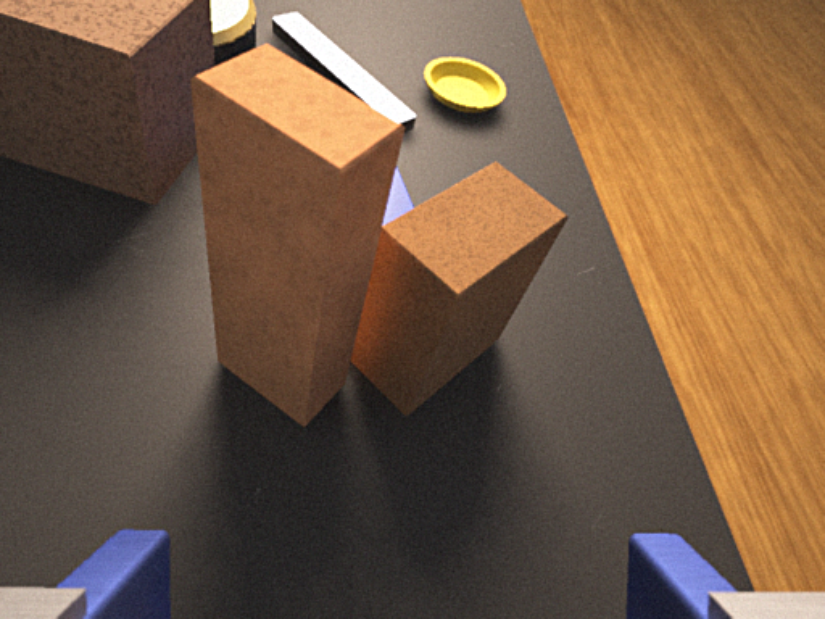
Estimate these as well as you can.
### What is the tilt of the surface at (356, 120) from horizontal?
0°

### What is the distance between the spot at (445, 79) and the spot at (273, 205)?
0.260 m

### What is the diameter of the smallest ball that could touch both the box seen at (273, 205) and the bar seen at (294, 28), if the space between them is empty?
0.141 m

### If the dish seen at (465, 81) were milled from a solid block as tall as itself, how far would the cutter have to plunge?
0.008 m

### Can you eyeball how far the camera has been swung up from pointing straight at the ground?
39°

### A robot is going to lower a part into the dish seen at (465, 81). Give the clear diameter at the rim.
0.044 m

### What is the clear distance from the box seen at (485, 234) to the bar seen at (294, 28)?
0.107 m

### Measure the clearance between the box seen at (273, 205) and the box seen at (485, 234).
0.008 m

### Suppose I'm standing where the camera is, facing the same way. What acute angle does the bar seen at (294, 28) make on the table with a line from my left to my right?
48°

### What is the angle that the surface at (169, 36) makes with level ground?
90°

